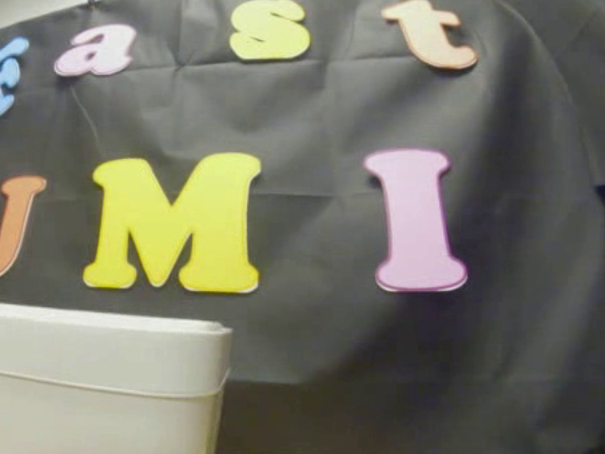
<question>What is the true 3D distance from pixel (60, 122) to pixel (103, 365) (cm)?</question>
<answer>85.9 centimetres.</answer>
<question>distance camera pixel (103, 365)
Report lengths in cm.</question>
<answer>23.6 centimetres.</answer>
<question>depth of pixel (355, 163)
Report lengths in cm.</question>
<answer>81.2 centimetres.</answer>
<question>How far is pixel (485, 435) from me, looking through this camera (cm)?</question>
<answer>65.5 centimetres.</answer>
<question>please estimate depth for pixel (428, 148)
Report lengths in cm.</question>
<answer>79.5 centimetres.</answer>
